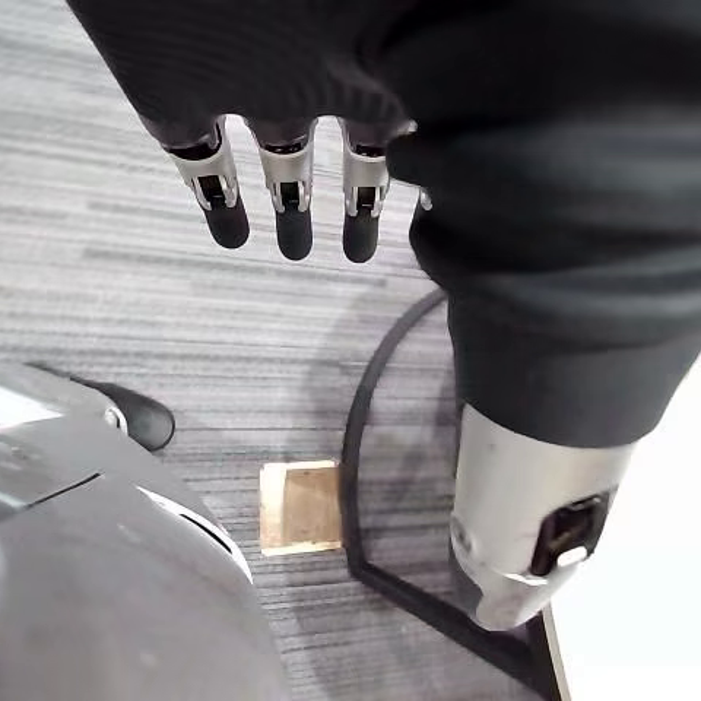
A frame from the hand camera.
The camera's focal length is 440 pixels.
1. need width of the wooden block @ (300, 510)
10.0 centimeters.
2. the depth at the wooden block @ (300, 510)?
56.8 centimeters.
